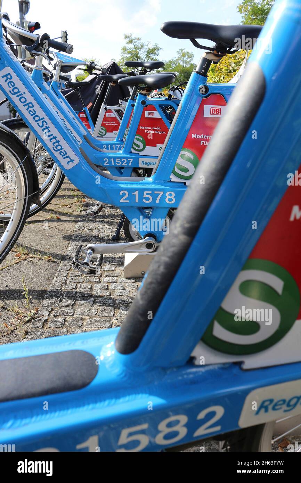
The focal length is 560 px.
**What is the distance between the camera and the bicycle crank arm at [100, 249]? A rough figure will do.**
About 5 feet

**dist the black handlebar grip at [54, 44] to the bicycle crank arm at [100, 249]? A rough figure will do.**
About 2 feet

